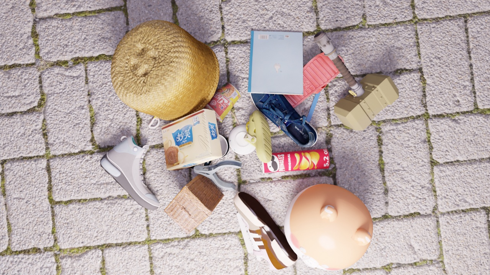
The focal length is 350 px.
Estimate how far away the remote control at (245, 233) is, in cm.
121.5
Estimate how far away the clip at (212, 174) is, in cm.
114.9
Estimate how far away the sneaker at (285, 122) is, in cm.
114.8
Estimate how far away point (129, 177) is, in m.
1.151
